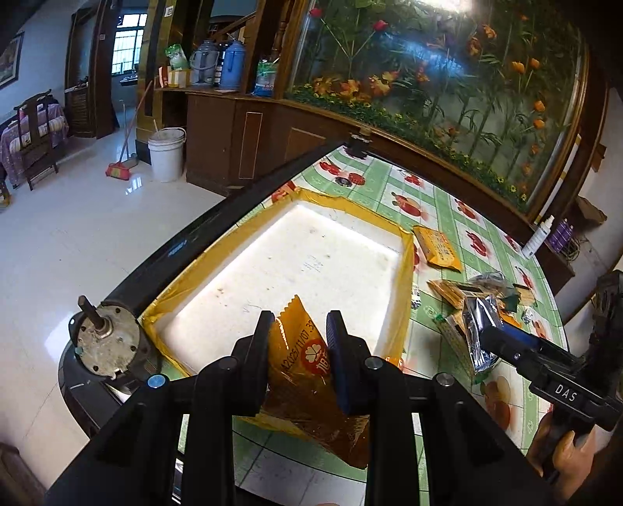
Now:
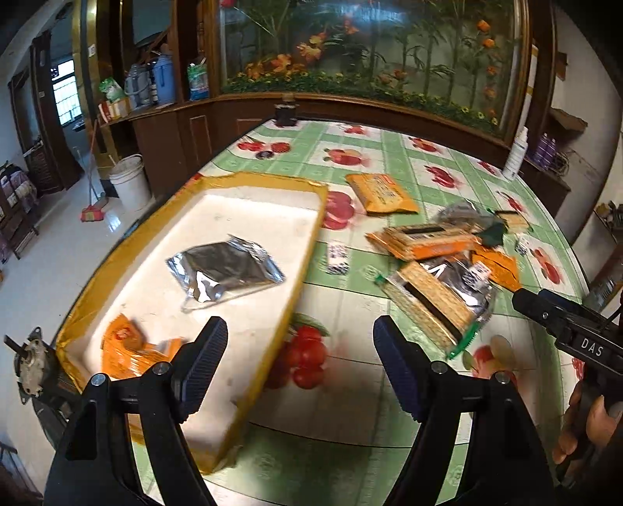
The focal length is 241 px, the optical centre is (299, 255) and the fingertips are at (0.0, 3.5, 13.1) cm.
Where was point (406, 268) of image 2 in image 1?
[457, 314]
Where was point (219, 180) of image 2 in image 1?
[318, 197]
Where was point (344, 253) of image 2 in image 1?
[418, 293]
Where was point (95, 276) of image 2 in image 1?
[198, 253]
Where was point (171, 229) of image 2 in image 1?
[268, 229]
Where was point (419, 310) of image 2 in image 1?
[462, 346]
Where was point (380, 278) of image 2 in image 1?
[439, 317]
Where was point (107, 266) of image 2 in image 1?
[211, 247]
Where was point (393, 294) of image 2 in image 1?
[446, 331]
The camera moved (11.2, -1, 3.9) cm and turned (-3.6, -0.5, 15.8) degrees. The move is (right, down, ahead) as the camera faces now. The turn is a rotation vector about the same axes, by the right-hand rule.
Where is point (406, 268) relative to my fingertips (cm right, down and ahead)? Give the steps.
Same point in image 1: (457, 314)
Lens distortion: too large to triangulate
Estimated depth ≈ 21.6 cm
Right of the camera ≈ 10.3 cm
Down from the camera ≈ 1.3 cm
From the fingertips = (right, down, depth) - fingertips = (10.3, 1.3, 21.6) - (0.0, 3.5, 13.1) = (10.3, -2.2, 8.5) cm
Between the fingers? no
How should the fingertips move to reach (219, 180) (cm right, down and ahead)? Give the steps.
Same point in image 1: (318, 197)
Lens distortion: too large to triangulate
Estimated depth ≈ 30.9 cm
Right of the camera ≈ -11.1 cm
Down from the camera ≈ -10.4 cm
From the fingertips = (right, down, depth) - fingertips = (-11.1, -10.4, 30.9) - (0.0, 3.5, 13.1) = (-11.1, -13.9, 17.8) cm
Between the fingers? no
